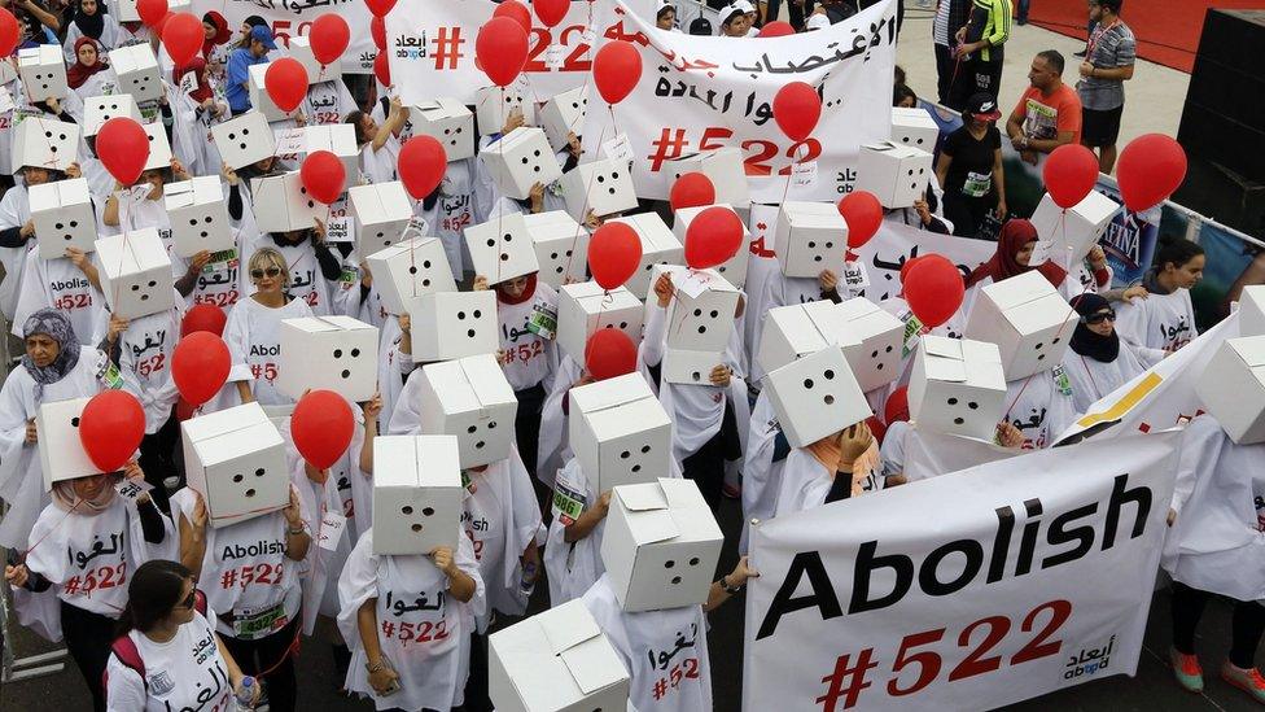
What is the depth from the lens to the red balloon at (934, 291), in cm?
596.9
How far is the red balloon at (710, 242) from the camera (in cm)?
632.8
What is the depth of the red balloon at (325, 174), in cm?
688.3
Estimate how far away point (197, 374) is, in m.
5.316
